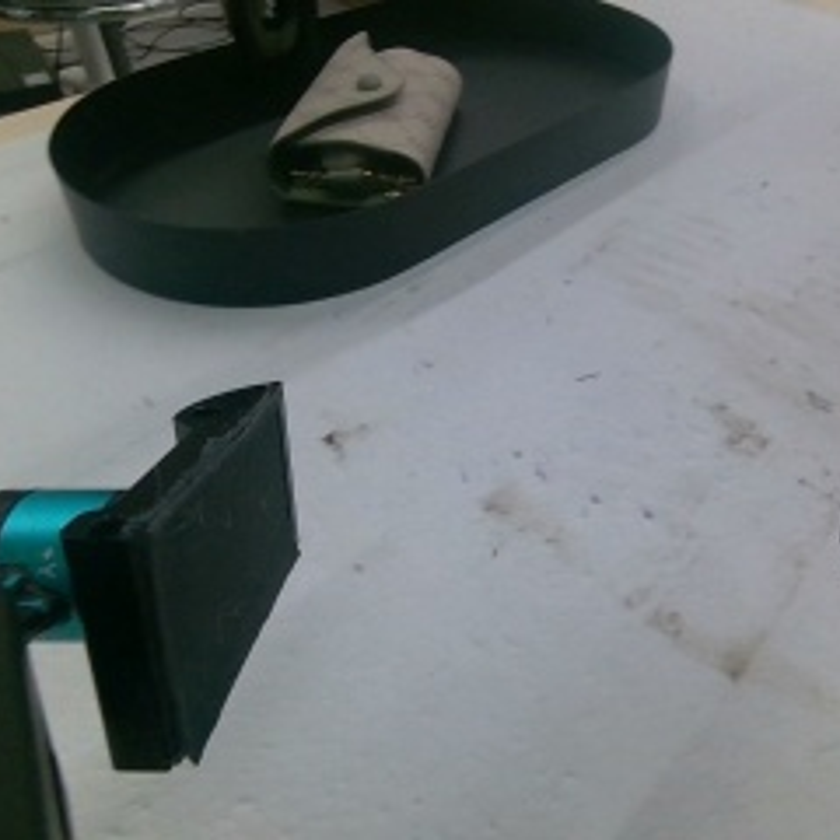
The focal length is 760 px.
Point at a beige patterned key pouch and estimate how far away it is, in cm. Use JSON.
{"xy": [358, 145], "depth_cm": 28.7}
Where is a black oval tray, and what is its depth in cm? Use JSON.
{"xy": [190, 232], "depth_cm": 23.4}
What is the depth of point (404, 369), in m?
0.235
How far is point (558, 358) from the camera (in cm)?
24.3
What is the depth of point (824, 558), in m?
0.192
